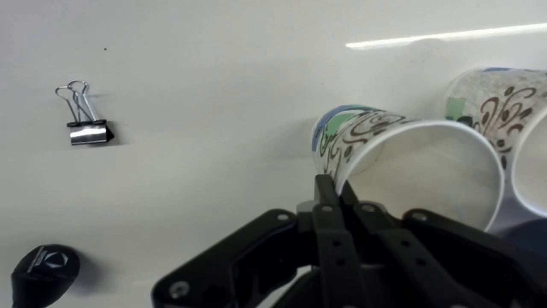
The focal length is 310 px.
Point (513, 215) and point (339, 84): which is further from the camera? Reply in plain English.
Point (513, 215).
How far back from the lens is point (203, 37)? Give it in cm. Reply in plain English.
That's 25.1 centimetres.
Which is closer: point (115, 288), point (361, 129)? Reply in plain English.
The nearer one is point (361, 129).
